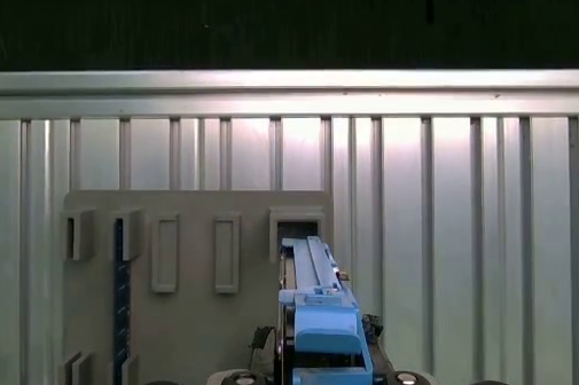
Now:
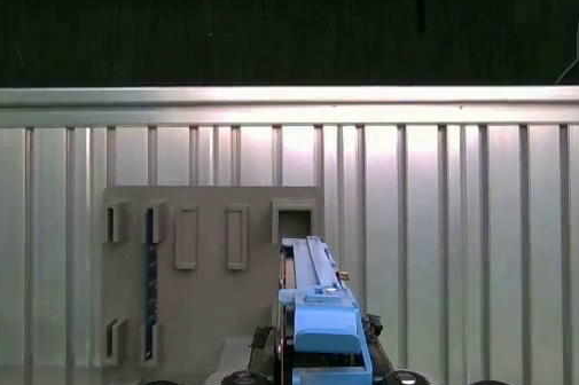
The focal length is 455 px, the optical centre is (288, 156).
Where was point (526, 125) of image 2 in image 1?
[577, 117]
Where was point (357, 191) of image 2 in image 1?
[373, 198]
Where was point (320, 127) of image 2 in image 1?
[328, 120]
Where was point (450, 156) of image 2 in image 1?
[485, 154]
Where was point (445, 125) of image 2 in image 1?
[479, 117]
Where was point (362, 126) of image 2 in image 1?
[379, 118]
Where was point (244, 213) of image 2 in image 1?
[236, 224]
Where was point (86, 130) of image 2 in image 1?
[45, 122]
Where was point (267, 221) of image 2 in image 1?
[264, 234]
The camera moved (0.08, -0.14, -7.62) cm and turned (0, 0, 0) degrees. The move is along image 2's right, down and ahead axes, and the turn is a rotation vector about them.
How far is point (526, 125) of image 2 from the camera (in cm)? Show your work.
In image 1: (577, 117)
Lens distortion: small
Without the rotation = (577, 117) rotated by (0, 0, 0) degrees = (577, 117)
Disparity in x = 577 - 526 = 51 px
Pixels from centre = 577 - 288 = 289 px
Depth = (focal length * move right - pixels from centre * move ahead) / disparity = (455 * 0.08 - 289 * (-7.62)) / 51 = (36.4 - (-2202.18)) / 51 = 2238.58 / 51 = 43.9 cm
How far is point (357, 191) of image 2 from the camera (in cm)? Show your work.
In image 1: (373, 198)
Lens distortion: small
Without the rotation = (373, 198) rotated by (0, 0, 0) degrees = (373, 198)
Disparity in x = 373 - 357 = 16 px
Pixels from centre = 373 - 288 = 85 px
Depth = (focal length * move right - pixels from centre * move ahead) / disparity = (455 * 0.08 - 85 * (-7.62)) / 16 = (36.4 - (-647.7)) / 16 = 684.1 / 16 = 42.8 cm
